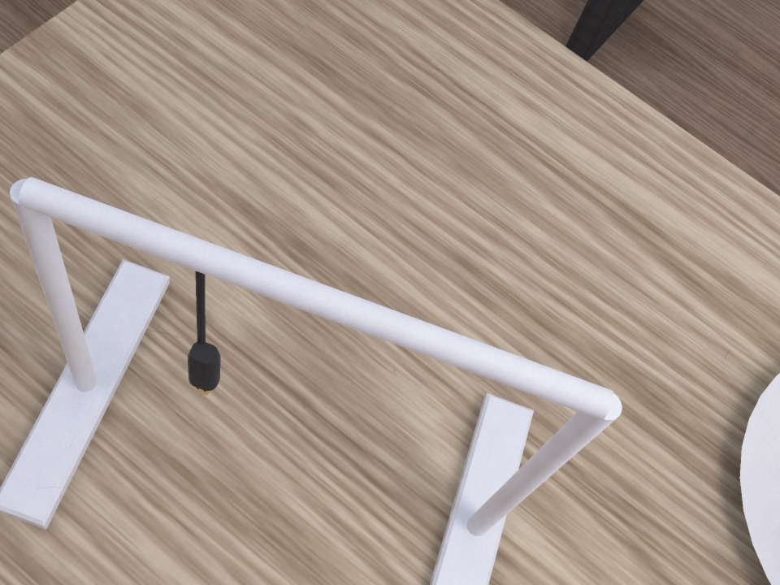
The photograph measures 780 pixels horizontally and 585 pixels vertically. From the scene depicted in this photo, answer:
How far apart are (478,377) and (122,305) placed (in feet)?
0.719

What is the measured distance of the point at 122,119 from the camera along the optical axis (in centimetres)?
63.4

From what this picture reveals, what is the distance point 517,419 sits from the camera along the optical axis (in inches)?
22.51

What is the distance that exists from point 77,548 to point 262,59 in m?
0.352

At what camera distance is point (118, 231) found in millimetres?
357

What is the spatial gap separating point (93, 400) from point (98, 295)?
0.073 meters

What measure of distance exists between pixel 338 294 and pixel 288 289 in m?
0.019

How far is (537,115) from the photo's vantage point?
0.694m

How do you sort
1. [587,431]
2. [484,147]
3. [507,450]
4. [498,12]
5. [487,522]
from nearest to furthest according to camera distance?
[587,431]
[487,522]
[507,450]
[484,147]
[498,12]

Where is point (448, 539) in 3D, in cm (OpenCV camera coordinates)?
(3.3, 13.7, 53.3)

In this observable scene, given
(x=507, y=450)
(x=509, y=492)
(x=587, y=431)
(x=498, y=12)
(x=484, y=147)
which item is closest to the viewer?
(x=587, y=431)

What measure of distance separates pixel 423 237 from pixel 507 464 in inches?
6.37

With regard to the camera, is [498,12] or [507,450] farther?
[498,12]

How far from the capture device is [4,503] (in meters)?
0.502

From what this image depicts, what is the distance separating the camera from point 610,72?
192.0 cm

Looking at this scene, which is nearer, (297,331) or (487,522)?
(487,522)

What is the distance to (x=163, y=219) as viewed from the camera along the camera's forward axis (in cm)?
60.5

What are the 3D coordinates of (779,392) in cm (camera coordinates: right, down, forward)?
(24.6, 6.3, 60.5)

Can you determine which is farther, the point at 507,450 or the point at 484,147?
the point at 484,147

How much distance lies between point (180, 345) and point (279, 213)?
11.1 centimetres

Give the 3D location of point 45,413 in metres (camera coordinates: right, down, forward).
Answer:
(-0.190, 0.067, 0.526)

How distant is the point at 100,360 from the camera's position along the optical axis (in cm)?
54.5

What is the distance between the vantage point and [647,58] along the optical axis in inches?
76.97
